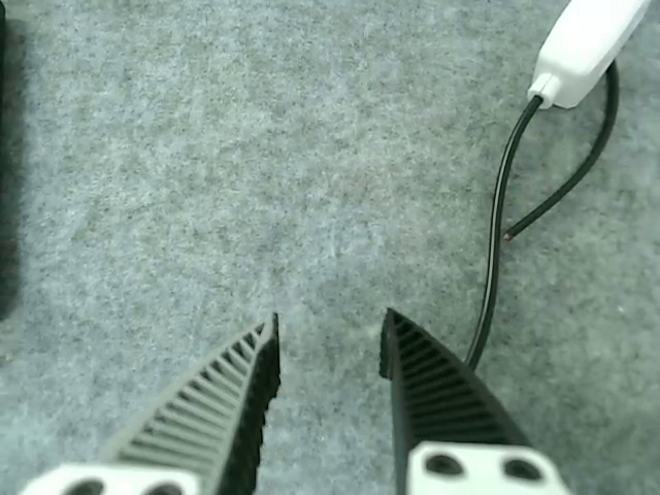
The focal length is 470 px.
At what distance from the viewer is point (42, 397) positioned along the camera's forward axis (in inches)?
6.02

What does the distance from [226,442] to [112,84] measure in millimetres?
149

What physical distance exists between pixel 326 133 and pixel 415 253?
5.3 cm

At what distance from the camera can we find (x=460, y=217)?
158 millimetres

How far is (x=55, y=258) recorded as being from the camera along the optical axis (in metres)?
0.163

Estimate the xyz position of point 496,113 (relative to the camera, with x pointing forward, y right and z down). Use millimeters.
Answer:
(166, 62, -46)

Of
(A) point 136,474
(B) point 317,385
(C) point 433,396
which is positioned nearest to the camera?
(A) point 136,474

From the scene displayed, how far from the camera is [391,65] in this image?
17.3 cm

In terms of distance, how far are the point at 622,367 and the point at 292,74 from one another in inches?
5.79

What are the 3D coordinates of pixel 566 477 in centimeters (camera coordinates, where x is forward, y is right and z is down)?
(13.9, 7.3, 6.9)

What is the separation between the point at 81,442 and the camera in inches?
5.87

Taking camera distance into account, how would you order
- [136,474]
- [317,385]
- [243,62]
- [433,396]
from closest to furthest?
[136,474] → [433,396] → [317,385] → [243,62]

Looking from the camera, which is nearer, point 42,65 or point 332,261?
point 332,261

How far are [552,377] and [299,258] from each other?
8.8 centimetres

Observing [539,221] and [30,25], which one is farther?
[30,25]

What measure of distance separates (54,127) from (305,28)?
3.96 inches

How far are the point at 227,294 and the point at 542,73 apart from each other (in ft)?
0.418

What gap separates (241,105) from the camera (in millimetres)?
171

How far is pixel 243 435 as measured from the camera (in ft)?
0.281

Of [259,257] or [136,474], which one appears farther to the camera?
[259,257]

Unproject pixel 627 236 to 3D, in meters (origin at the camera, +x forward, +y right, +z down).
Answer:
(0.154, 0.101, -0.002)

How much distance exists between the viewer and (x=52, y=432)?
0.150 m

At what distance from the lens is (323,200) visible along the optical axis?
162mm
